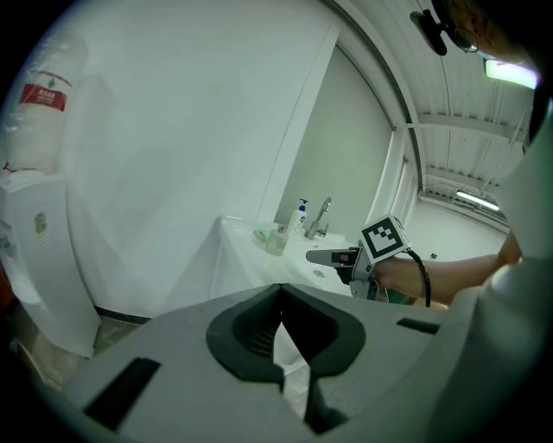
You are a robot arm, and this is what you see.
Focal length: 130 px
Question: Relative to the camera, is the point at 191,182 nearer than the point at 353,258? Write 1 for yes and 0 for no.
Answer: 0

Question: Relative to the camera, is the point at 295,138 nearer than the point at 238,104? Write 1 for yes and 0 for no.
Answer: 0

Question: Relative to the camera, is the point at 203,177 nearer than the point at 382,124? Write 1 for yes and 0 for no.
Answer: 1

Question: What depth would a depth sensor at the camera report for the point at 250,270? In cm, please. Leave out the unit.
Answer: 28.4

Question: How far is the point at 295,138 from the point at 191,182? In cm, please. Leave out the unit.
Answer: 50.8

